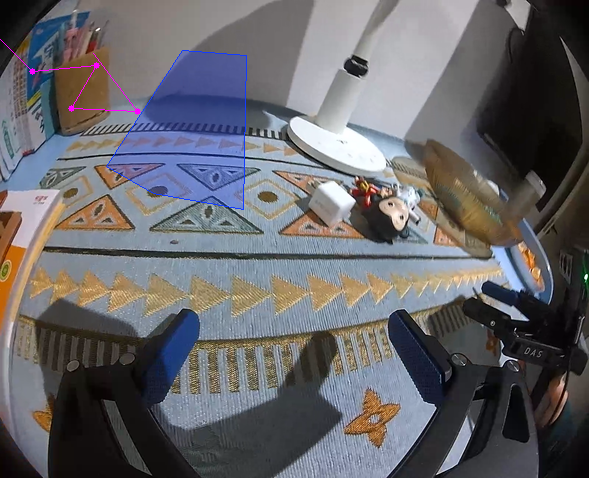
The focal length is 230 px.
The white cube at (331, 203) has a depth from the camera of 18 cm.
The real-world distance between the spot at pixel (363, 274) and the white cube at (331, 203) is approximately 6 cm.
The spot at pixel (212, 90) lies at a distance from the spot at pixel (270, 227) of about 29 cm.
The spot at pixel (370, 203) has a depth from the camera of 21 cm.
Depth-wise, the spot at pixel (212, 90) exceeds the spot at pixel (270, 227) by 12 cm.
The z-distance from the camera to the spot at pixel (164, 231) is 14 cm.
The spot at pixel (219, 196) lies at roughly 18 cm from the camera.
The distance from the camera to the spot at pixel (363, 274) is 18 cm.
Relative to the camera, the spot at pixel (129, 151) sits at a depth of 19 cm.
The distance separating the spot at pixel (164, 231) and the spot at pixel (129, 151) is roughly 14 cm.
